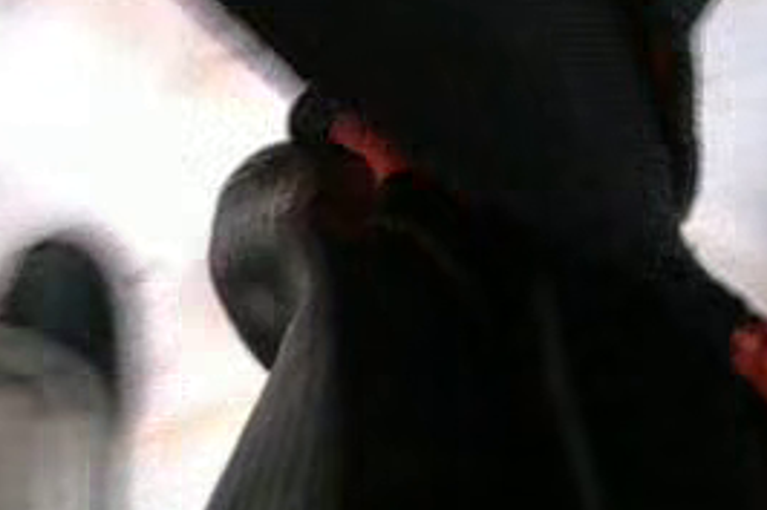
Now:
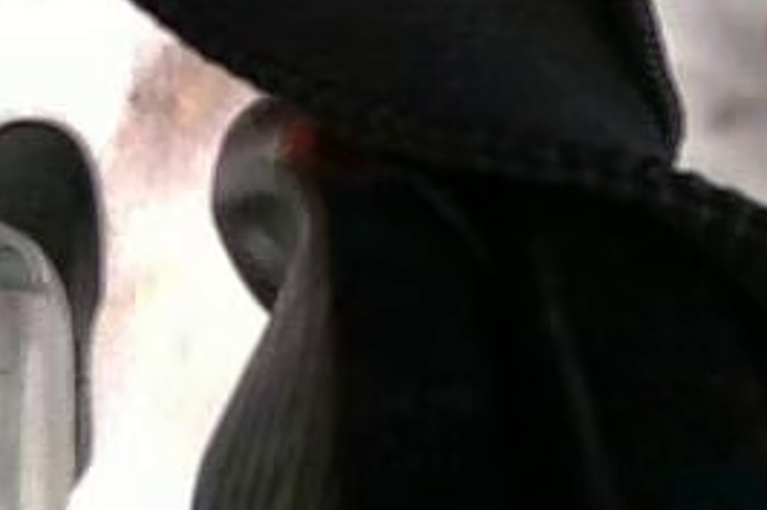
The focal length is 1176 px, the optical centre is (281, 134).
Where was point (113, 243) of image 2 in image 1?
[171, 376]
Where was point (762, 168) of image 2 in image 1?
out of view
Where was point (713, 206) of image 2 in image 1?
on the gripper
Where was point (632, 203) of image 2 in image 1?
on the gripper
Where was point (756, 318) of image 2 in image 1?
on the gripper
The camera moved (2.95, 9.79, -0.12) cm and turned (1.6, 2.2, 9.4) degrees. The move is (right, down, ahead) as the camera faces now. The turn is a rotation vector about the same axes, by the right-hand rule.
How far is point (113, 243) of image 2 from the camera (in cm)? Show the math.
In image 1: (171, 376)
Lens distortion: small
Without the rotation = (171, 376) rotated by (-1.6, -2.2, -9.4) degrees = (169, 430)
Shift in y = 430 − 243 = 187 px
Pixels from centre = 430 − 134 = 296 px
Depth = (focal length × move down − pixels from centre × move ahead) ÷ shift = (1176 × 9.79 − 296 × (-0.12)) ÷ 187 = (11513.04 − (-35.52)) ÷ 187 = 11548.56 ÷ 187 = 61.8 cm
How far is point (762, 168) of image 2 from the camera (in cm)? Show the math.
In image 1: out of view, so can't triangulate
Depth ≈ 69.2 cm
